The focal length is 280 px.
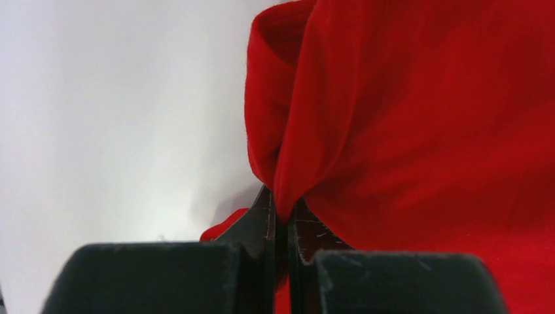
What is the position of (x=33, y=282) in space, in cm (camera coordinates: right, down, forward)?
(-27.0, 13.6, 30.3)

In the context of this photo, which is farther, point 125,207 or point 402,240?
point 125,207

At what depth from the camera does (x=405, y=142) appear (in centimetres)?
12.9

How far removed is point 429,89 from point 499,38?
29 millimetres

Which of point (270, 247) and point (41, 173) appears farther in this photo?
point (41, 173)

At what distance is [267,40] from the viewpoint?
0.387 feet

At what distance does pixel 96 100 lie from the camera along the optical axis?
172 millimetres

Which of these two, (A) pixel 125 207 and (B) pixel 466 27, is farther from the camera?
(A) pixel 125 207

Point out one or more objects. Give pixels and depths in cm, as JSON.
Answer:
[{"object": "red fabric", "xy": [406, 130], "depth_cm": 12.7}]

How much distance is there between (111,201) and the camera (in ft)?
0.69

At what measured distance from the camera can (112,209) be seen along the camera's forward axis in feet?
0.70

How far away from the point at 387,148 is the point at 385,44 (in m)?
0.05

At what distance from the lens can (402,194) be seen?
5.51 inches

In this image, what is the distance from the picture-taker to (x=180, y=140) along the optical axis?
0.17 m

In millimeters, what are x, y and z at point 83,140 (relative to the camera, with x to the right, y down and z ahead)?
(-135, -11, 190)

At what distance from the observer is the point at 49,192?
226 mm

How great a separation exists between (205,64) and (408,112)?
10.0 centimetres

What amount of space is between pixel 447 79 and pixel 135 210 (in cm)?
21.0
